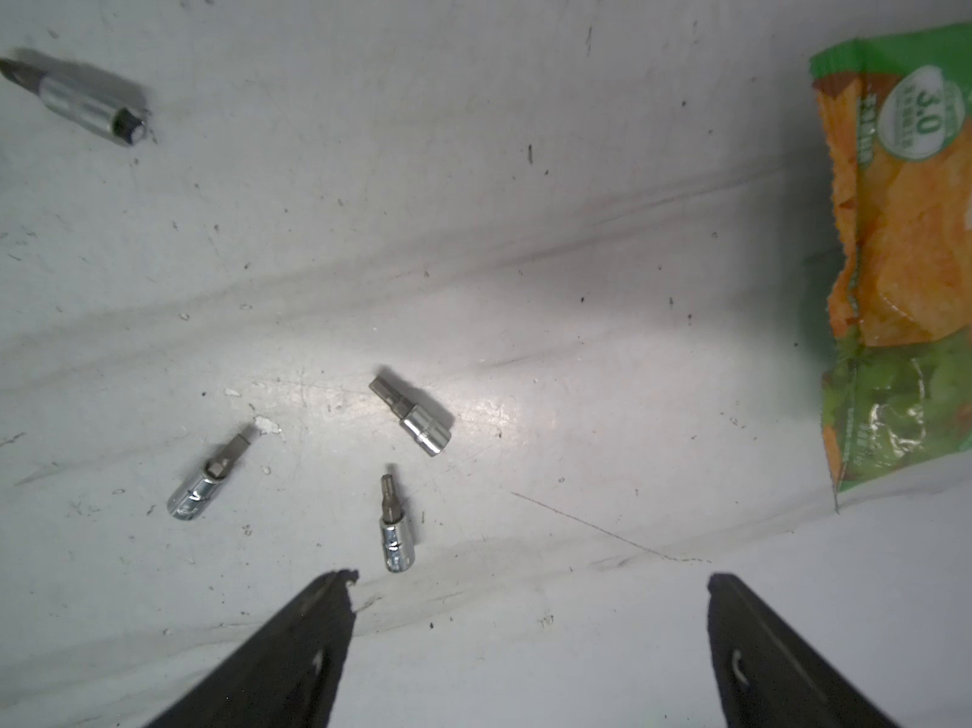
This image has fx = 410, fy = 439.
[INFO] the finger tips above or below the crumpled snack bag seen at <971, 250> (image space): Below
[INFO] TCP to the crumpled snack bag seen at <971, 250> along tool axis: 2in
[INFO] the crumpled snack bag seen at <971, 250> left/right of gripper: Right
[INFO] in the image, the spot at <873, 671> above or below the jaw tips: Below
